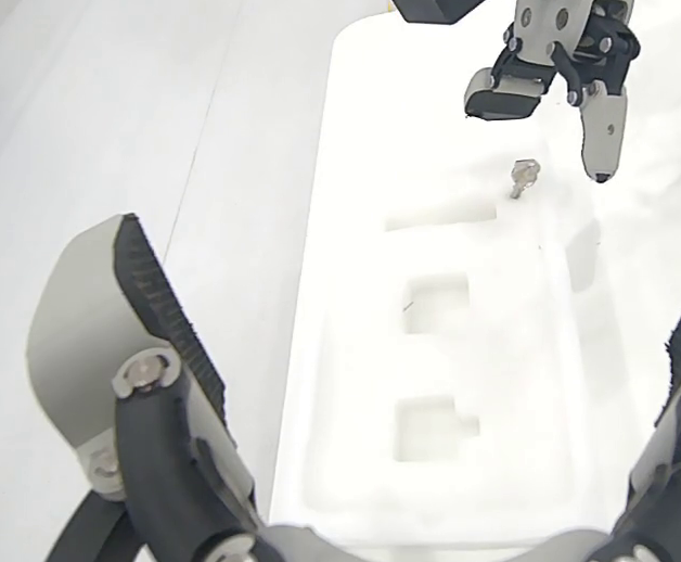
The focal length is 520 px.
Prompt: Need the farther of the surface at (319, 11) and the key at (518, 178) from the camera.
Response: the surface at (319, 11)

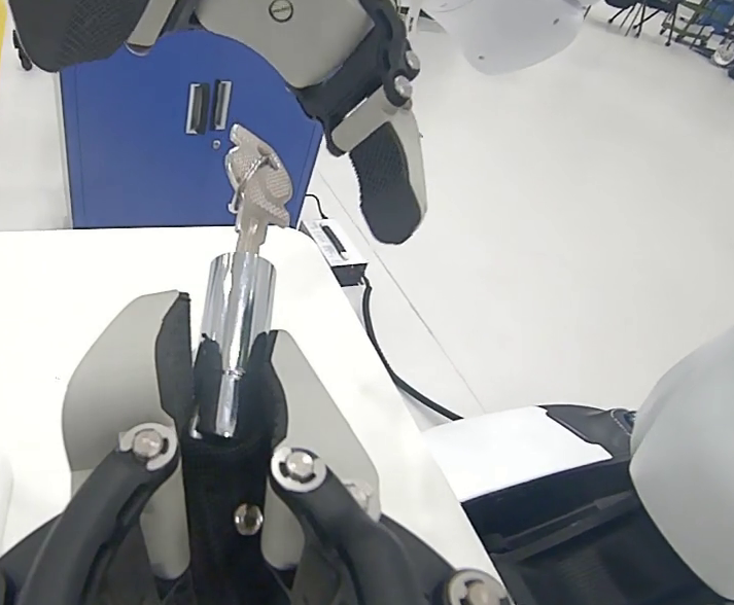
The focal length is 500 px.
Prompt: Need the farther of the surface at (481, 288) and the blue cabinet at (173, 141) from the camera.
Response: the surface at (481, 288)

